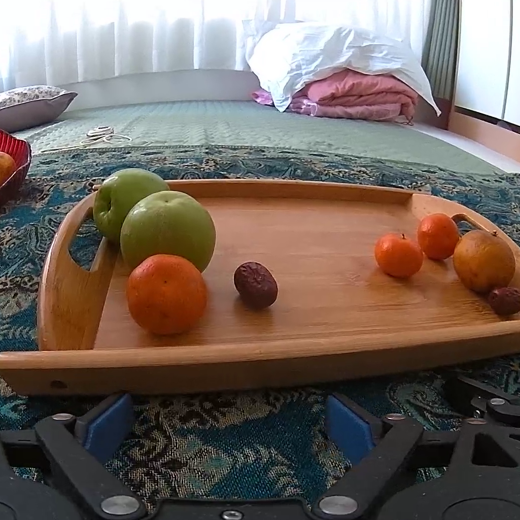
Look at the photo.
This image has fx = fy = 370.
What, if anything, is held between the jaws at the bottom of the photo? Nothing
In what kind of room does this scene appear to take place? Bedroom
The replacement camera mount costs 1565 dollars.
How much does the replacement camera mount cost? The replacement camera mount costs 1565 dollars.
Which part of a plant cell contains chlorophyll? Chlorophyll is found in the chloroplasts.
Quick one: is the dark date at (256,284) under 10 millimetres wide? no
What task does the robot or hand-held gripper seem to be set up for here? Picking up or sorting fruit
